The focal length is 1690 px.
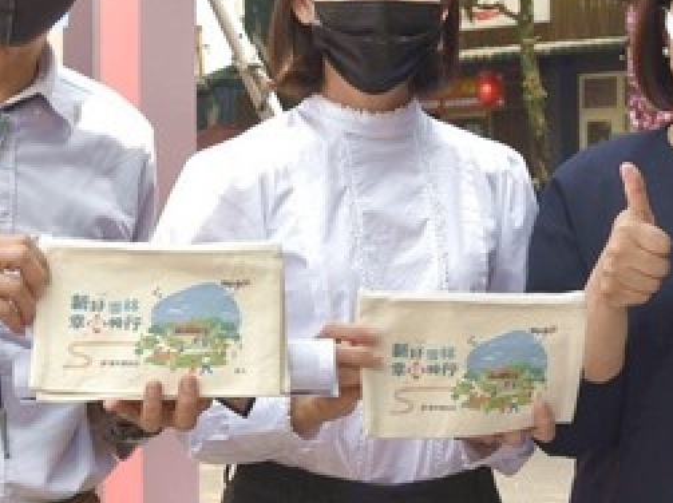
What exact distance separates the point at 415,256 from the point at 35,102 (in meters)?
0.63

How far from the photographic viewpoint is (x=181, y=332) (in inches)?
84.3

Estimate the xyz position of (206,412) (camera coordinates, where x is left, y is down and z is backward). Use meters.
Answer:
(0.19, 0.23, -2.47)

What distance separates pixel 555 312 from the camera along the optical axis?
7.39ft

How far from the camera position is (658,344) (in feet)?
7.81

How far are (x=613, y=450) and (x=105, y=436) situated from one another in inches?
28.5

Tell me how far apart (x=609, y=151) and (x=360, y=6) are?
0.44 meters

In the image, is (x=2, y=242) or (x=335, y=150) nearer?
(x=2, y=242)

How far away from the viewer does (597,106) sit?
83.2ft

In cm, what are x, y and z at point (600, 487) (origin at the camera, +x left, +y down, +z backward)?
(-38, 34, -245)

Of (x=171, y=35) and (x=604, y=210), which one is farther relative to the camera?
(x=171, y=35)

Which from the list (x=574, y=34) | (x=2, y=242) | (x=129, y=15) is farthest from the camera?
(x=574, y=34)

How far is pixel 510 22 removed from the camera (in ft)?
87.2

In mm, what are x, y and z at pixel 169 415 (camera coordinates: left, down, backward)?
(216, 212, -2230)

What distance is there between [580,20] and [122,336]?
2420cm

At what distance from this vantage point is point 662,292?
2378 mm

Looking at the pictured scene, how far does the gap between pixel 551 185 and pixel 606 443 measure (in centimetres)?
39

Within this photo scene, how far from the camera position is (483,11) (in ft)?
80.1

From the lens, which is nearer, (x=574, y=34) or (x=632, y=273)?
(x=632, y=273)

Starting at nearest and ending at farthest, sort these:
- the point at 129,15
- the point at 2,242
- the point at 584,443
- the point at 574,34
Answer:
the point at 2,242
the point at 584,443
the point at 129,15
the point at 574,34

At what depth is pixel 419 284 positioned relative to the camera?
2.61m

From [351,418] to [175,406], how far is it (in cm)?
40

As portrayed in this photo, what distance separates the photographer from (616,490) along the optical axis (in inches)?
94.3
